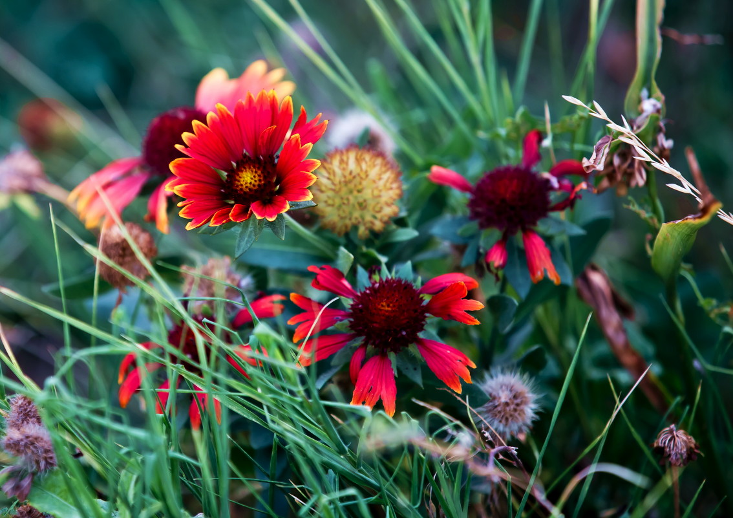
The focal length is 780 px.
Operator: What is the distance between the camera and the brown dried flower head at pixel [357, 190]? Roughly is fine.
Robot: About 241 mm.
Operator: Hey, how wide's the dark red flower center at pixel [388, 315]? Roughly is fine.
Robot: About 22 mm.
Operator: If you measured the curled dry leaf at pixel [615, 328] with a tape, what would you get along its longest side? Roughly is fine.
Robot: About 56 mm.
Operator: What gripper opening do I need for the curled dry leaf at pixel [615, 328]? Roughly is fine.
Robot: About 11 mm.
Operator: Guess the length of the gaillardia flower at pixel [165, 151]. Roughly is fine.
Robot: About 84 mm.
